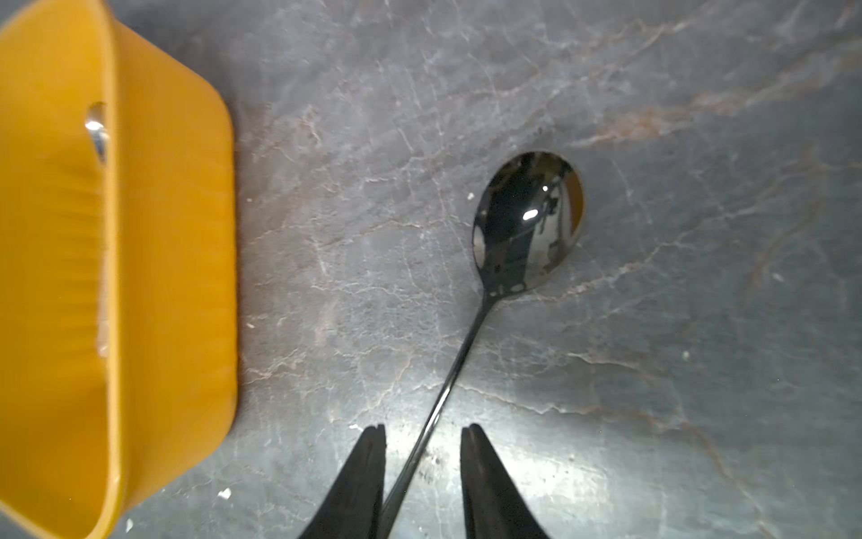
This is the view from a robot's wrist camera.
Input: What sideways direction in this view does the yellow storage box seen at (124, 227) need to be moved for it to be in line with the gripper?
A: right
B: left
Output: A
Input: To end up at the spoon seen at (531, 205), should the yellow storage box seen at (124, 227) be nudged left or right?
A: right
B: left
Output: A
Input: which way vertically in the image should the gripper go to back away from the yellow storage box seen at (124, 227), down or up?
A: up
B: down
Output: B
